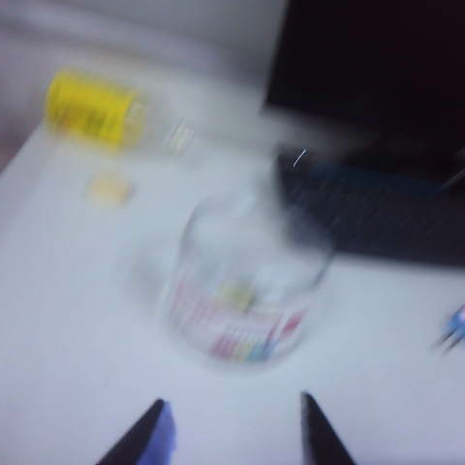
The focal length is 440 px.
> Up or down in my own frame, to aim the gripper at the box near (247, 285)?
down
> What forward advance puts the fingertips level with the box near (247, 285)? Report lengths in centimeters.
about 13.7 cm
